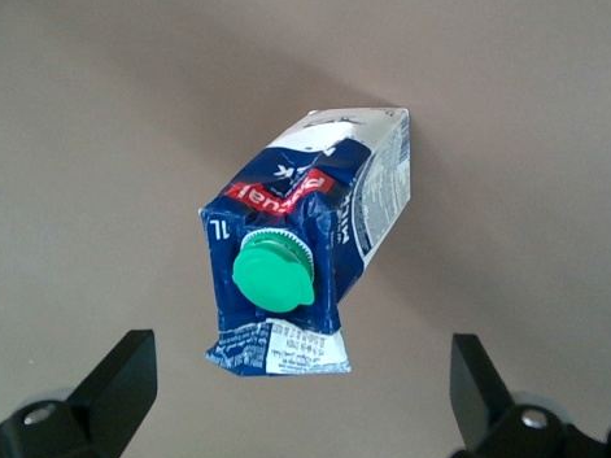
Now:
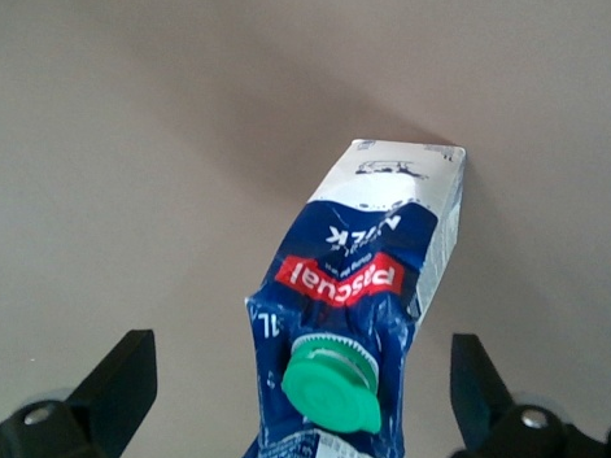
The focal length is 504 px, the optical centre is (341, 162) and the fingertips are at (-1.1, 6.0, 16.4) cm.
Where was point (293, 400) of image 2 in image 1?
[244, 290]
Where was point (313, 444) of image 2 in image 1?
[266, 334]
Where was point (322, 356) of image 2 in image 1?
[262, 244]
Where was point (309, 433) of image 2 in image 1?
[263, 326]
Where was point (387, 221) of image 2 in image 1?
[324, 151]
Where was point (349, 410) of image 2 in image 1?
[288, 288]
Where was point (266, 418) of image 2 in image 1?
[222, 308]
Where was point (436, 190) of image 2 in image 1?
[372, 132]
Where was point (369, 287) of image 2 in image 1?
[302, 192]
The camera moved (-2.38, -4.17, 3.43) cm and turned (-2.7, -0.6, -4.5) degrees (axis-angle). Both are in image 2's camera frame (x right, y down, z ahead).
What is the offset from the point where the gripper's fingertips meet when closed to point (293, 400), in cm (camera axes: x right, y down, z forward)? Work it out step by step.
Same point in image 1: (244, 290)
Lens distortion: small
Without the rotation = (244, 290) rotated by (2.7, 0.6, 4.5) degrees = (242, 257)
Parallax in y = 257 − 400 = -143 px
Pixels from centre = 257 − 162 = 95 px
Depth = (focal length × move down − pixels from centre × move ahead) ÷ parallax = (504 × (-4.17) − 95 × 3.43) ÷ (-143) = (-2101.68 − 325.85) ÷ (-143) = -2427.53 ÷ (-143) = 17.0 cm
Right of the camera = (x − centre x) × depth ÷ focal length = (293 − 341) × 17.0 ÷ 504 = -1.6 cm
Down from the camera = (y − centre y) × depth ÷ focal length = (400 − 162) × 17.0 ÷ 504 = 8.0 cm
From the fingertips = (right, down, depth) − fingertips = (-1.6, 8.0, 17.0) − (-1.1, 6.0, 16.4) = (-0.5, 2.0, 0.6) cm
Between the fingers? no
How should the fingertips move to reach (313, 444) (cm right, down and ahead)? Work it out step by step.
Same point in image 1: (266, 334)
Lens distortion: small
Without the rotation = (266, 334) rotated by (2.7, 0.6, 4.5) degrees = (260, 302)
Parallax in y = 302 − 444 = -142 px
Pixels from centre = 302 − 162 = 140 px
Depth = (focal length × move down − pixels from centre × move ahead) ÷ parallax = (504 × (-4.17) − 140 × 3.43) ÷ (-142) = (-2101.68 − 480.2) ÷ (-142) = -2581.88 ÷ (-142) = 18.2 cm
Right of the camera = (x − centre x) × depth ÷ focal length = (313 − 341) × 18.2 ÷ 504 = -1.0 cm
Down from the camera = (y − centre y) × depth ÷ focal length = (444 − 162) × 18.2 ÷ 504 = 10.2 cm
From the fingertips = (right, down, depth) − fingertips = (-1.0, 10.2, 18.2) − (-1.1, 6.0, 16.4) = (0.1, 4.2, 1.8) cm
Between the fingers? no
